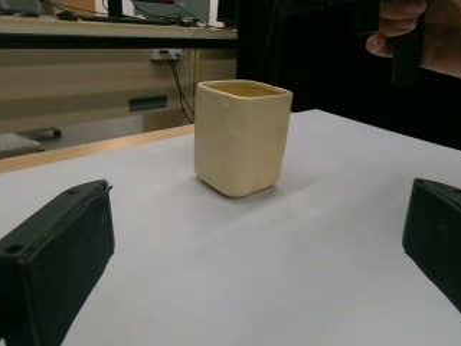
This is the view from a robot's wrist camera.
**Question:** Estimate depth: the cup at pixel column 242, row 137. I need it in inches.
**Answer:** roughly 11.7 inches

**Question:** Determine whether the cup at pixel column 242, row 137 is narrower than 9 inches. (yes/no)
**Answer:** yes

